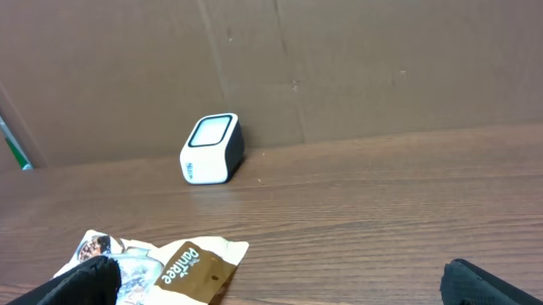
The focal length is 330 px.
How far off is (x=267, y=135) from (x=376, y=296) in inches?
17.07

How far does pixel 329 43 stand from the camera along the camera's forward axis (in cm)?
56.1

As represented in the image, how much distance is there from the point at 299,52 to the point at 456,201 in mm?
355

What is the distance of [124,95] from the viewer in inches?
29.78

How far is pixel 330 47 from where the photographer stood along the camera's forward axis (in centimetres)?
56.4

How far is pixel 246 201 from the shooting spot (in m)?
0.503

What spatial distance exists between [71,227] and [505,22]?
758mm

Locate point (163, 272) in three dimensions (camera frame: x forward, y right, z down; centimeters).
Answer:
(33.6, -10.9, 12.1)

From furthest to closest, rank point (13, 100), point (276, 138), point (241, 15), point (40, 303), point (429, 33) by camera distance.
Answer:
point (13, 100) > point (276, 138) > point (241, 15) > point (429, 33) > point (40, 303)

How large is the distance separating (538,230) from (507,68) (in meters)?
0.295

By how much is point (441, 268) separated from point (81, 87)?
82.1 cm

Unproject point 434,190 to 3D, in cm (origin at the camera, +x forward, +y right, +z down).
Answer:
(41.7, 21.3, 4.9)

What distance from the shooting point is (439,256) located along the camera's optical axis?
0.318 meters

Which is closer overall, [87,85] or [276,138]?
[276,138]

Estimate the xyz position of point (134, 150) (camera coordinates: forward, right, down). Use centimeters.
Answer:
(82.8, -33.7, -0.4)

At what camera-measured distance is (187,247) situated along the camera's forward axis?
14.45 inches

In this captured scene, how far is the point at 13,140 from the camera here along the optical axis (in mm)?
985

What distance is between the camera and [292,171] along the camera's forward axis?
55.8cm

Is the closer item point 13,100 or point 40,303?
point 40,303

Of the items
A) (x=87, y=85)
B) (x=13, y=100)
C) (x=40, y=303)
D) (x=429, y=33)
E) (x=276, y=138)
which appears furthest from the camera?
(x=13, y=100)

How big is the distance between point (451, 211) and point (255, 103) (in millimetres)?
410

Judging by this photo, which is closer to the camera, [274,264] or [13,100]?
[274,264]

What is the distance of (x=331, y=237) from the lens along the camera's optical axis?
382 mm
